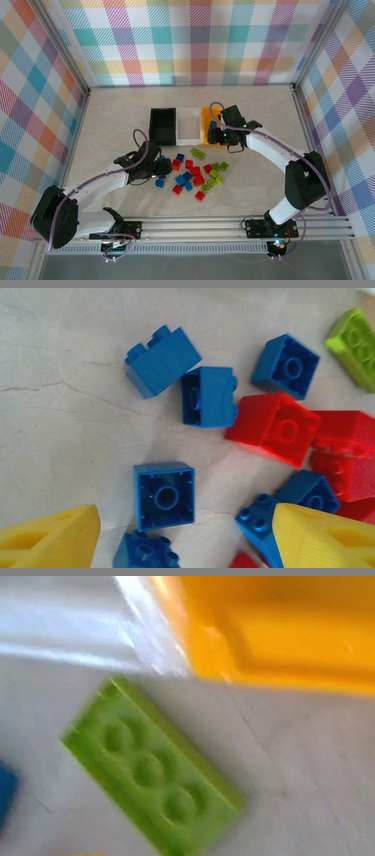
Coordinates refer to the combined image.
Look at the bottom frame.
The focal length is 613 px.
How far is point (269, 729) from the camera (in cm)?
20.4
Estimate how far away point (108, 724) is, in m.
0.210
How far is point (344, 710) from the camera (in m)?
0.195
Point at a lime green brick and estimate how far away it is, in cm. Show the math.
Position in the image: (153, 771)
Endpoints: (86, 707), (215, 838)
Apparent span = √((215 − 86)² + (838 − 707)²) = 184 px
Real span ≈ 6.3 cm
Depth = focal length × real span / apparent span = 613 × 6.3 / 184 = 21.0 cm
